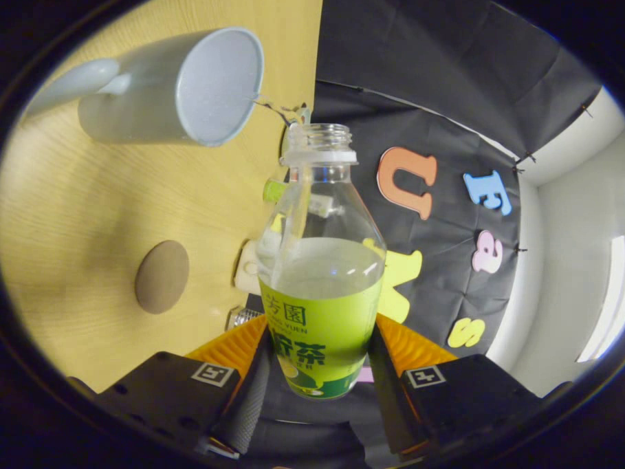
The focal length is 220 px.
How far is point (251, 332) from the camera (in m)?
0.109
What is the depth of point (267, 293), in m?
0.095
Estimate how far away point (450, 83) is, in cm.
70.3
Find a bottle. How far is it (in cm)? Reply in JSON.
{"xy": [320, 251], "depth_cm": 8.8}
